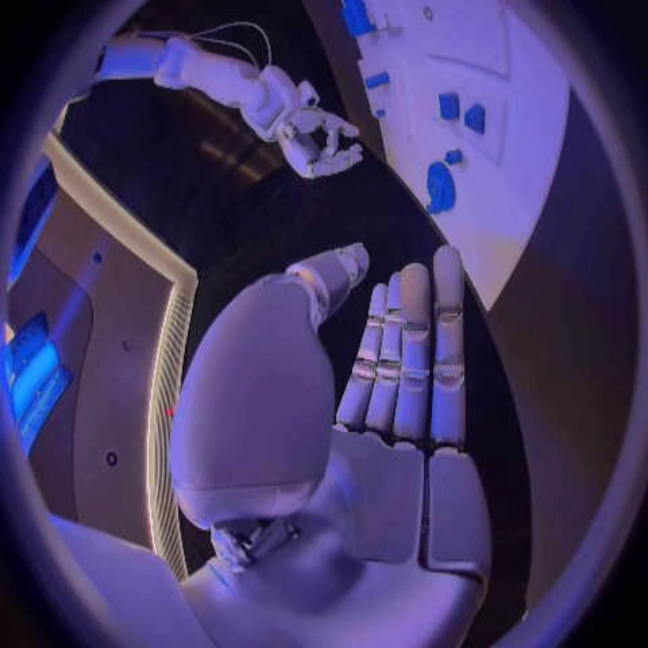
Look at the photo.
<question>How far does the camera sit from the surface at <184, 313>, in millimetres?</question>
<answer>Approx. 1510mm.</answer>
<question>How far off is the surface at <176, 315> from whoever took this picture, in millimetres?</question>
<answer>Approx. 1434mm.</answer>
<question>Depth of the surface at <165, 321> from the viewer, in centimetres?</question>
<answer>Approx. 131.1cm.</answer>
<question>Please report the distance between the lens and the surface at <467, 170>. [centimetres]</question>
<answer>Approx. 14.1cm.</answer>
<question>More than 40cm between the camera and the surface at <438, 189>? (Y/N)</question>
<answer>N.</answer>
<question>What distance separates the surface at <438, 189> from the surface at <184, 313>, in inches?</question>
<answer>Approx. 80.4in.</answer>
